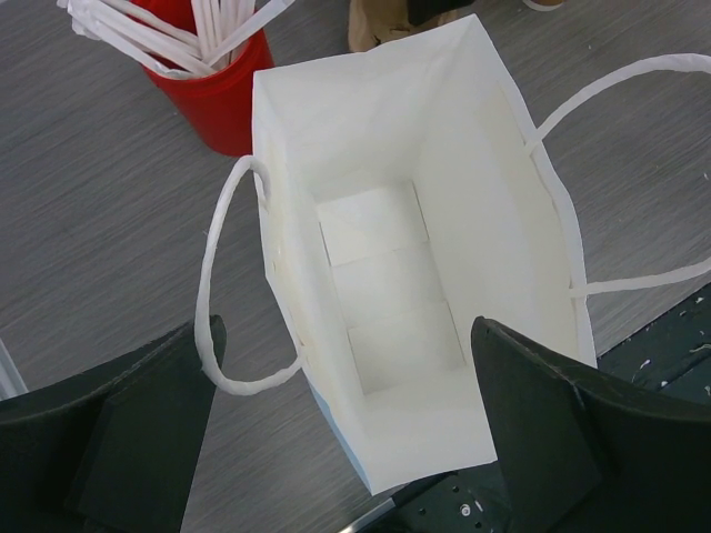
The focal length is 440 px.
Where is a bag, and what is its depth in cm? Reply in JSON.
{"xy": [418, 213], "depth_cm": 47.3}
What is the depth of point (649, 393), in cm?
8.0
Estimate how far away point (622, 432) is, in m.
0.066
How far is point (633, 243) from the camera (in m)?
0.471
